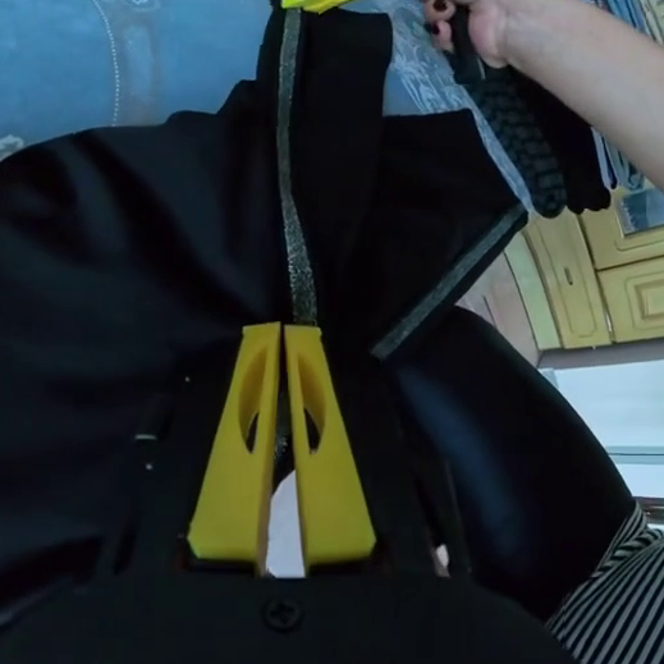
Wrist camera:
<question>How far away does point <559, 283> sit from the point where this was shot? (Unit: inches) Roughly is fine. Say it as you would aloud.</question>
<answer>eighty-one inches</answer>
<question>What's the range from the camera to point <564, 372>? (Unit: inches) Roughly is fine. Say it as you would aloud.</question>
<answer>ninety-one inches</answer>
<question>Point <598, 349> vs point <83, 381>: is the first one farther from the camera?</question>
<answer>yes</answer>
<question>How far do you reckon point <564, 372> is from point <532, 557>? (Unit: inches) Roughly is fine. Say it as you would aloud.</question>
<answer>ninety-four inches</answer>
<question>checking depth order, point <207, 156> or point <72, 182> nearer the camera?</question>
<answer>point <72, 182></answer>
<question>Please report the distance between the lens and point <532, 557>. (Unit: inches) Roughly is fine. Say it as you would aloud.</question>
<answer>fifteen inches</answer>
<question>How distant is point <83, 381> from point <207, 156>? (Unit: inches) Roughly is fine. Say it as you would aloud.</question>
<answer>seven inches</answer>
